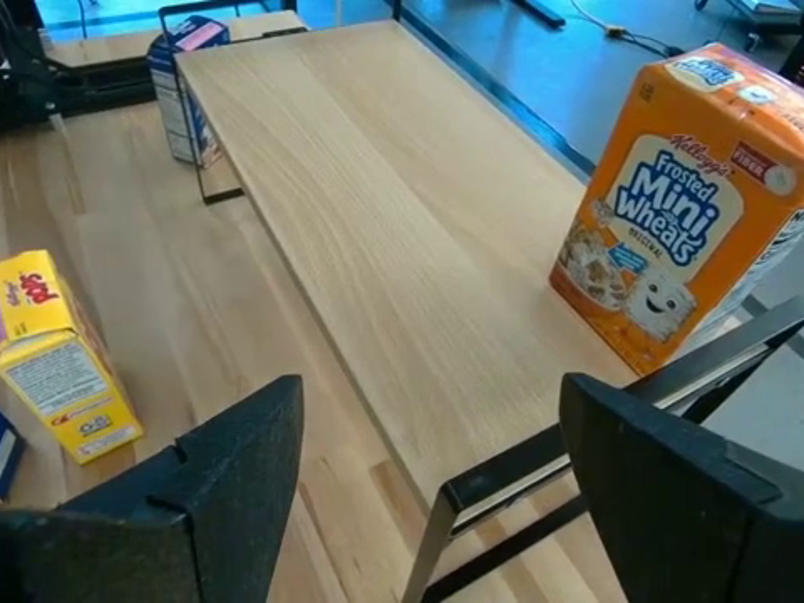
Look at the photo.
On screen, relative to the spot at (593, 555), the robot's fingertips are higher.
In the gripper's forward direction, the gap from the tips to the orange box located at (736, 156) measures 3.7 in.
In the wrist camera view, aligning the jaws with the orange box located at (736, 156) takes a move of 4.3 in right and 1.5 in up.
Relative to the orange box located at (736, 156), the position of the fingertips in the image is lower.
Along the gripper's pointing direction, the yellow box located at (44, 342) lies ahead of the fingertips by 5.9 in.
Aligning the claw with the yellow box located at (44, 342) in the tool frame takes 7.2 in left and 2.3 in down.
